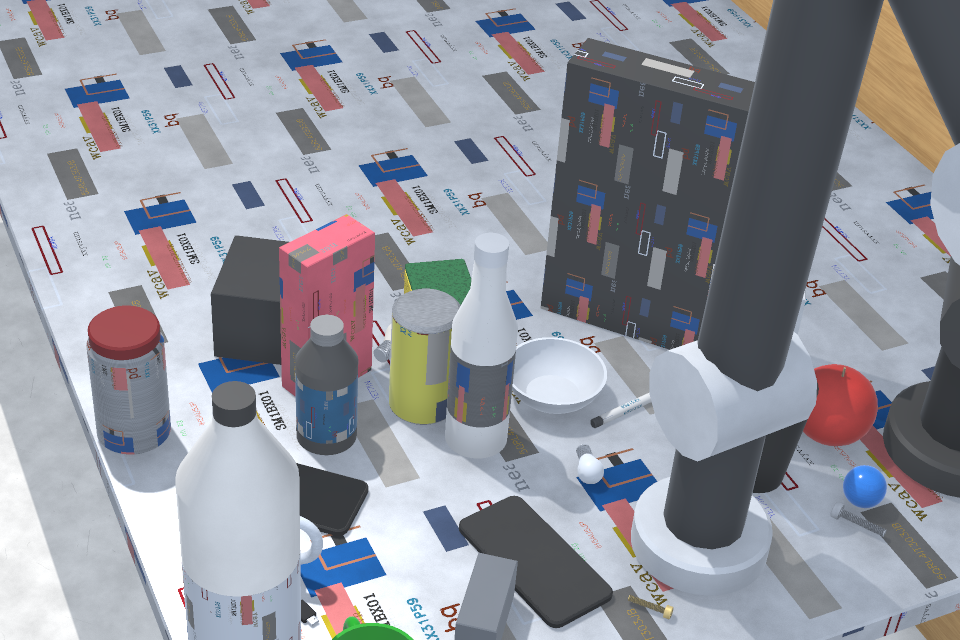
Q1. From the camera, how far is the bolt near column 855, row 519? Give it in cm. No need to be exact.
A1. 146

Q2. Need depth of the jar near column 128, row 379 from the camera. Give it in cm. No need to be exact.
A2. 142

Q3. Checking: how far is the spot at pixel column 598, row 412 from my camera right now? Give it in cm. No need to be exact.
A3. 157

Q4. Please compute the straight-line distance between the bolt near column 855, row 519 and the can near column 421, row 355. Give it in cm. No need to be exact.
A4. 43

